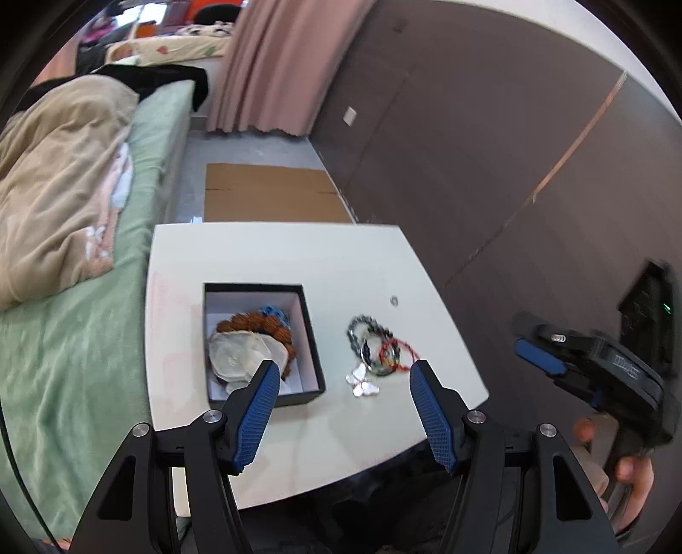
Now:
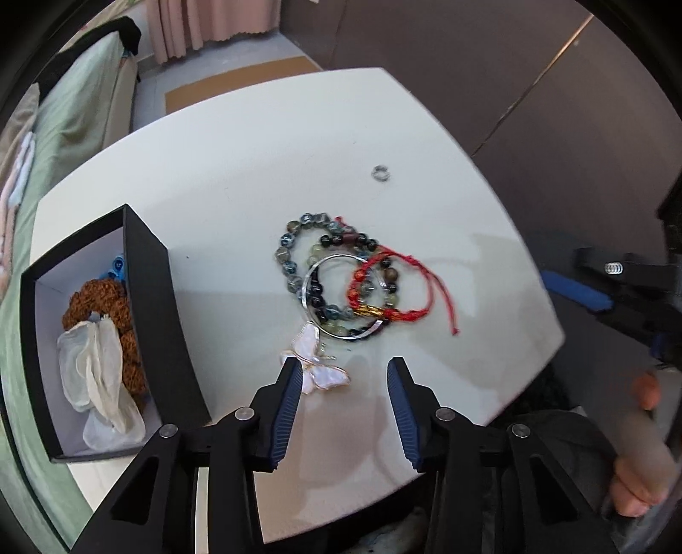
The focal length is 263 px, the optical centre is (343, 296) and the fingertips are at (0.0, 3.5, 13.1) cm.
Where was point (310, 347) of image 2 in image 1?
[362, 374]
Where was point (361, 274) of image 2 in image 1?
[384, 347]
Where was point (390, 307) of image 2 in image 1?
[397, 363]
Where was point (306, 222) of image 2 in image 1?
[361, 319]
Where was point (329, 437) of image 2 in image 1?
[371, 418]
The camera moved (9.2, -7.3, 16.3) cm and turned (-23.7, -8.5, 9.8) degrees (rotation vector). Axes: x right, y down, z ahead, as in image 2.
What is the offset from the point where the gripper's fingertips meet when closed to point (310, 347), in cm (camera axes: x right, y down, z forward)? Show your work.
In image 1: (362, 374)
Lens distortion: small
Without the rotation = (362, 374) rotated by (23.7, 8.5, -9.8) degrees = (405, 256)
Disparity in x = 405 - 310 = 95 px
Pixels from centre = 405 - 343 = 62 px
Depth = (focal length * move right - pixels from centre * move ahead) / disparity = (263 * 9.2 - 62 * 16.3) / 95 = (2419.6 - 1010.6) / 95 = 1409 / 95 = 14.8 cm
Right of the camera = (x - centre x) * depth / focal length = (310 - 343) * 14.8 / 263 = -1.9 cm
Down from the camera = (y - centre y) * depth / focal length = (347 - 296) * 14.8 / 263 = 2.9 cm
Offset = (right, down, depth) - fingertips = (-1.9, 2.9, 14.8) - (0.0, 3.5, 13.1) = (-1.9, -0.6, 1.7) cm
Between the fingers? no
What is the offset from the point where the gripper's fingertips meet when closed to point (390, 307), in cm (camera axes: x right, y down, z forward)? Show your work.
In image 1: (397, 363)
Lens distortion: too large to triangulate
Depth: about 15.9 cm
Right of the camera = (x - centre x) * depth / focal length = (390 - 343) * 15.9 / 263 = 2.8 cm
Down from the camera = (y - centre y) * depth / focal length = (307 - 296) * 15.9 / 263 = 0.7 cm
Offset = (right, down, depth) - fingertips = (2.8, 0.7, 15.9) - (0.0, 3.5, 13.1) = (2.8, -2.8, 2.8) cm
Between the fingers? no
